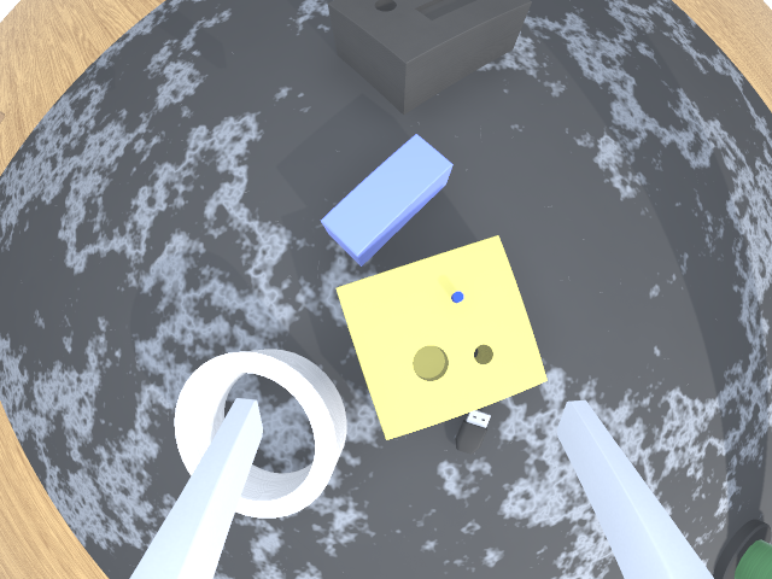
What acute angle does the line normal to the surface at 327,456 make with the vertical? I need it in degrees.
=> 0
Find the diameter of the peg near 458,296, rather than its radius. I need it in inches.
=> 0.2
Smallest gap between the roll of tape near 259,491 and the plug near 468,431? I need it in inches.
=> 2.8
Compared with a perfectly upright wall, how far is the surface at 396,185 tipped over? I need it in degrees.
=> 90
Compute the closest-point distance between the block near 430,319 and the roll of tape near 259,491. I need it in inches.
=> 0.9
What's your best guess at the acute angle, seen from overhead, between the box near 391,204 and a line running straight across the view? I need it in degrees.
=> 45
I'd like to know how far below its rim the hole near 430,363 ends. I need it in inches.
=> 0.6
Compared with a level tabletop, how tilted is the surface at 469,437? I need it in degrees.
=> 1
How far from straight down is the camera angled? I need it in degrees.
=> 7
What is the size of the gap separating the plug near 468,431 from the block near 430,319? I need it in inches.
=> 0.3
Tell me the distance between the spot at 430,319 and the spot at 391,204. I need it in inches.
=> 2.8
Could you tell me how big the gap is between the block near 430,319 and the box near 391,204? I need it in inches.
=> 0.5
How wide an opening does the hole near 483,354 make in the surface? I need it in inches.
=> 0.4
